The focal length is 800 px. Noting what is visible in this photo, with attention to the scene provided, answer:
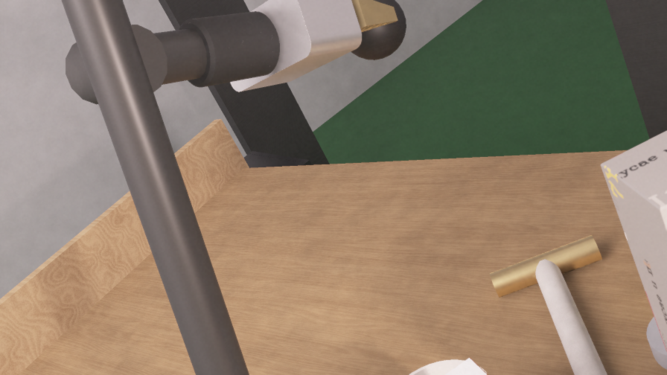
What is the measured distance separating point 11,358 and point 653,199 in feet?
3.465

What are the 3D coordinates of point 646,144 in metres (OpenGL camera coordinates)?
(0.151, 0.021, -0.387)

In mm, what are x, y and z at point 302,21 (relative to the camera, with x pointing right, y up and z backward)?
(-26, 137, -663)

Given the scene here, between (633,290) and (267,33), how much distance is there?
416 millimetres

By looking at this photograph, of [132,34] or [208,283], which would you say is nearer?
[132,34]

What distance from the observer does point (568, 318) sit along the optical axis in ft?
2.385

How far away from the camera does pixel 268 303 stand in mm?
1036

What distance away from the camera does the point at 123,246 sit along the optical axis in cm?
130.6

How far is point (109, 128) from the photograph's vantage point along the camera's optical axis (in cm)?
59.3

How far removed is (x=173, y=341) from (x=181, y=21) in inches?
55.06

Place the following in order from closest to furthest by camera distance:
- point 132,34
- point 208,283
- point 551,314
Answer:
point 132,34 < point 208,283 < point 551,314

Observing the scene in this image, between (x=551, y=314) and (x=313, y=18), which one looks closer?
(x=313, y=18)

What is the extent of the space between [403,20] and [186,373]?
50.4cm

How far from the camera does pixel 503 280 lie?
821 mm

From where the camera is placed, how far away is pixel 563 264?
80.8cm

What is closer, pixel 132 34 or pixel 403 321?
pixel 132 34

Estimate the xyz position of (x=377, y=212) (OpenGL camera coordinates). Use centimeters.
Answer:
(6.0, -3.5, -111.1)

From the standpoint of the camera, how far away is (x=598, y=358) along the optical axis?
679 mm

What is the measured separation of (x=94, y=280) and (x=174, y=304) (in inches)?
27.31

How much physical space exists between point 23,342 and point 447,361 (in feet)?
2.588

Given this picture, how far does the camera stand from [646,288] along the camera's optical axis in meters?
0.420

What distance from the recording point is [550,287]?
0.774 meters

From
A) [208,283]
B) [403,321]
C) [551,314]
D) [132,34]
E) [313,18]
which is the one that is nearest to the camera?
[132,34]
